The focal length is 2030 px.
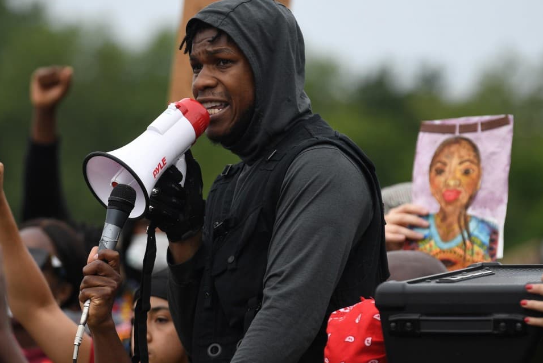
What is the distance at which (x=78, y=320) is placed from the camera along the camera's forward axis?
31.2 ft

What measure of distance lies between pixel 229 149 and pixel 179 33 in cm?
329

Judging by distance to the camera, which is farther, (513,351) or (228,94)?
(228,94)

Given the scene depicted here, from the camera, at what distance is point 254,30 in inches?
238

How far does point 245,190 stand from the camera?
611 cm

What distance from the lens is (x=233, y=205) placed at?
617 centimetres

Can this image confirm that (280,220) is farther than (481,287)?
Yes

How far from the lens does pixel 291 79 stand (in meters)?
6.14

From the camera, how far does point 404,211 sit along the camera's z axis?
806 centimetres

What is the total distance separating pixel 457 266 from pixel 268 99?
1.88m

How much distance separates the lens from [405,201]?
8982mm

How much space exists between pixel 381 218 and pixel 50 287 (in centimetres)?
391

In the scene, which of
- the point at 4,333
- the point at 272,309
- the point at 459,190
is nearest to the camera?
the point at 4,333

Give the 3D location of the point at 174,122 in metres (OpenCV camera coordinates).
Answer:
(-0.28, -0.17, 5.84)

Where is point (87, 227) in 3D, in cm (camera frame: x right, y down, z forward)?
(-114, 29, 1260)

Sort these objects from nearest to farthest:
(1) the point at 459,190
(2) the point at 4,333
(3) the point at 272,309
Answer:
(2) the point at 4,333 → (3) the point at 272,309 → (1) the point at 459,190

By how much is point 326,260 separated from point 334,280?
8 cm

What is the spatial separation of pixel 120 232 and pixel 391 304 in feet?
3.30

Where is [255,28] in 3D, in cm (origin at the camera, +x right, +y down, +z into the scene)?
(-5, -46, 604)

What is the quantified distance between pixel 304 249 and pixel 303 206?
0.53ft

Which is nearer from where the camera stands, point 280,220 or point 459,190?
point 280,220

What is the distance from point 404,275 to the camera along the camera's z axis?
7307mm

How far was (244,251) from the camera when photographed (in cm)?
597
